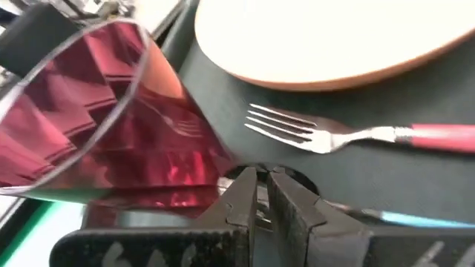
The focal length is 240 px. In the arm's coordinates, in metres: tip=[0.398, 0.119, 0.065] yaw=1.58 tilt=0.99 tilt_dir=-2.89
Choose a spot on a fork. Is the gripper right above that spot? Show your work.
Fork: pixel (317, 134)
Where the gripper would land: (290, 219)
Offset right in the image ~ 0.029 m
Offset up in the image ~ 0.061 m
Image right, in the arm's axes = (cos(yaw), sin(yaw)) = (cos(1.58), sin(1.58)) = (-0.009, 1.000)
Image up, in the arm's axes = (-sin(yaw), cos(yaw)) = (-1.000, -0.009)
Move = offset right * image right + offset up * image up = 0.029 * (-0.009, 1.000) + 0.061 * (-1.000, -0.009) = (-0.061, 0.028) m
Goal = tip + move = (0.398, 0.119) + (-0.061, 0.028) = (0.337, 0.147) m
Length of the move = sqrt((-0.061)**2 + 0.028**2) = 0.067 m
Lined up (within 0.02 m)? 0.067 >= 0.02, so no
